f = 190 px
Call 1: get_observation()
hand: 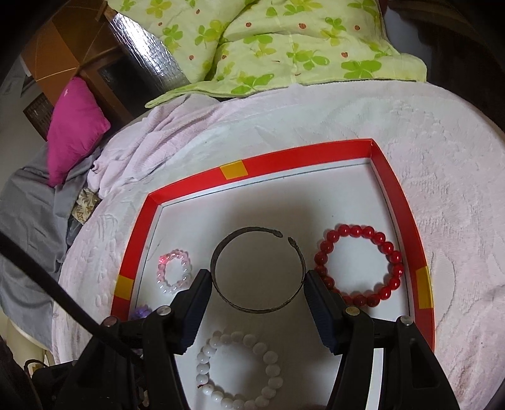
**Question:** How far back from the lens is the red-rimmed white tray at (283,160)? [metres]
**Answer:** Roughly 0.172 m

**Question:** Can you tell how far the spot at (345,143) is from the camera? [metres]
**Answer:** Roughly 0.145 m

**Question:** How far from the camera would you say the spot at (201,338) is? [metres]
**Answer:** Roughly 0.132 m

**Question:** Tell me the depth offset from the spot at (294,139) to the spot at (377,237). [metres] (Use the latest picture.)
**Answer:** Roughly -0.107 m

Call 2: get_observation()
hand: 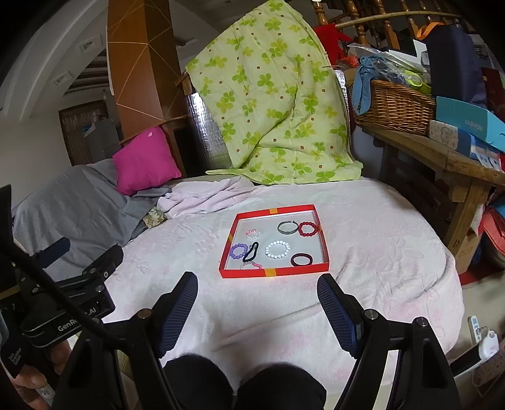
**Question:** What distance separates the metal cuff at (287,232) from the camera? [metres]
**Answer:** Roughly 0.564 m

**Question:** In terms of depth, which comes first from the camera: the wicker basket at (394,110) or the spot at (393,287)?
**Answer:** The spot at (393,287)

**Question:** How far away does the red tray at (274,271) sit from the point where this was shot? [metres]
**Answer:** Roughly 0.435 m

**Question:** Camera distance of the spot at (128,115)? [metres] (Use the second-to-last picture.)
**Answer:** Roughly 0.602 m

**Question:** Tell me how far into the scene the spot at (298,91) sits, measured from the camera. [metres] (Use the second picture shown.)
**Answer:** Roughly 0.886 m

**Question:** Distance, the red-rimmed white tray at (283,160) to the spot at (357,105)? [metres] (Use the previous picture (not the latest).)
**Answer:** Roughly 0.180 m

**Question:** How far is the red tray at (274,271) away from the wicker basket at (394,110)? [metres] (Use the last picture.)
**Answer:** Roughly 0.771 m

